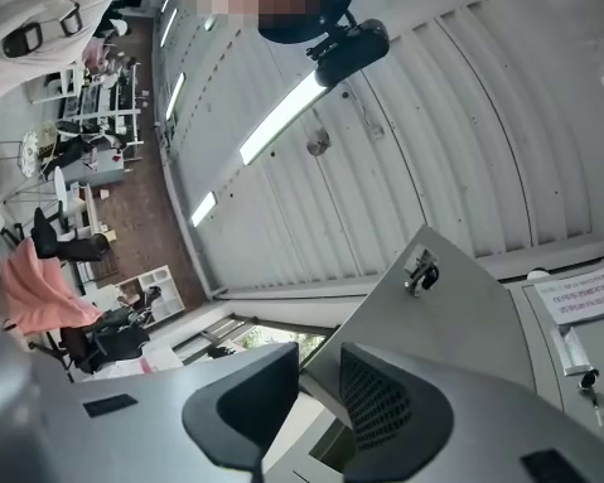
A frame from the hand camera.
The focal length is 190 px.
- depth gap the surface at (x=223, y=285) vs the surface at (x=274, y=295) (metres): 1.5
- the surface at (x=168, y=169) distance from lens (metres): 3.8
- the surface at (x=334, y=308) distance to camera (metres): 1.6
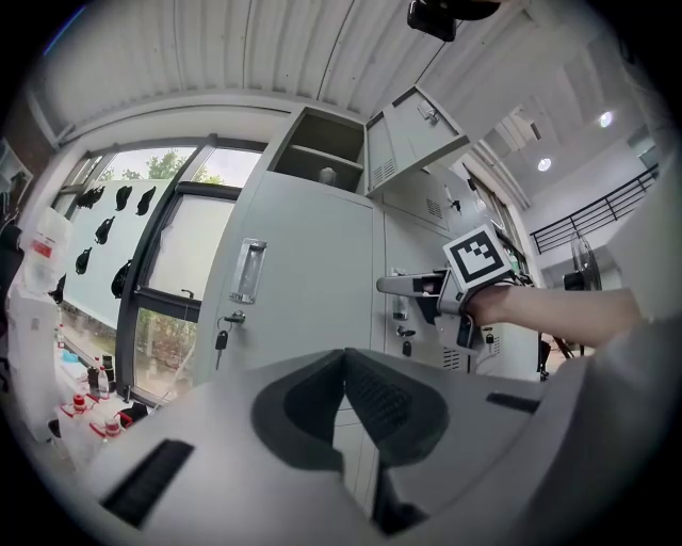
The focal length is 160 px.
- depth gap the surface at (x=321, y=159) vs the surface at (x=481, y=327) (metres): 0.3
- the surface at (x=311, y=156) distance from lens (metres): 0.4
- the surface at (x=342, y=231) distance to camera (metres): 0.3
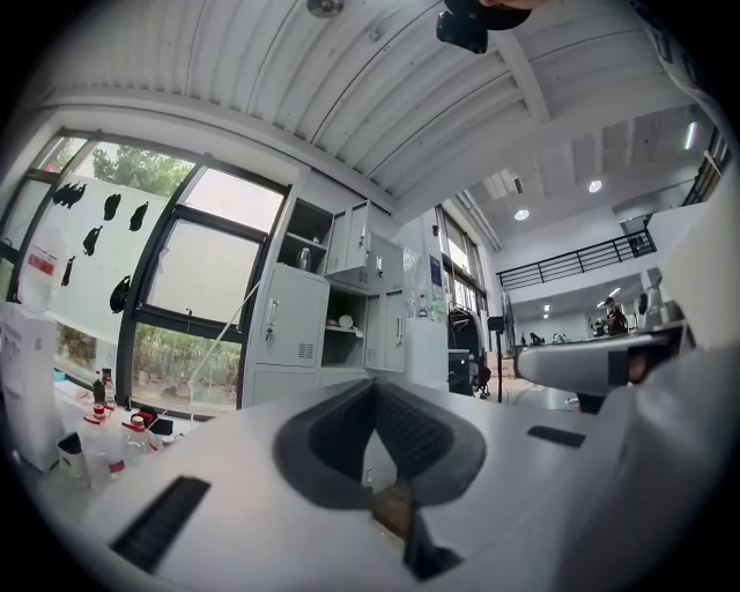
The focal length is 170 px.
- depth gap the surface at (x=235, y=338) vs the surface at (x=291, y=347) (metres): 0.4
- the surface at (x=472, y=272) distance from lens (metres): 5.2
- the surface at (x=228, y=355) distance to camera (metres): 1.0
